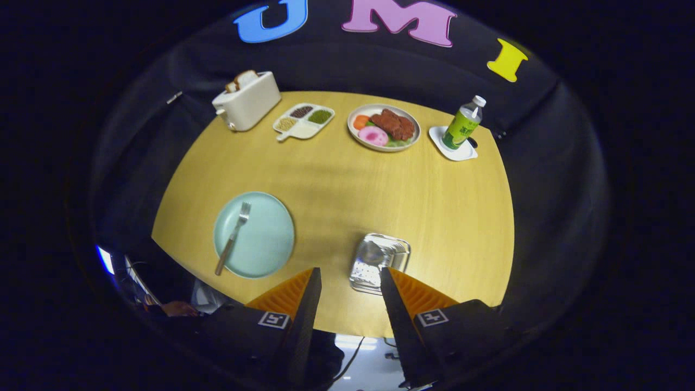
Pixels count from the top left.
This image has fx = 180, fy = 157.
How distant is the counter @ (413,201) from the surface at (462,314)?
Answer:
13.0 inches
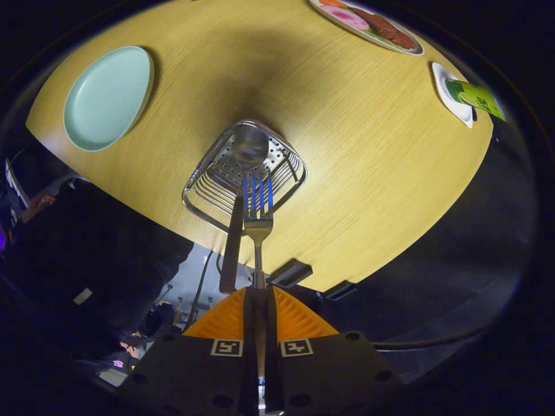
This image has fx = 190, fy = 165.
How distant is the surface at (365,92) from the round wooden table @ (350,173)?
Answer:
5.3 inches
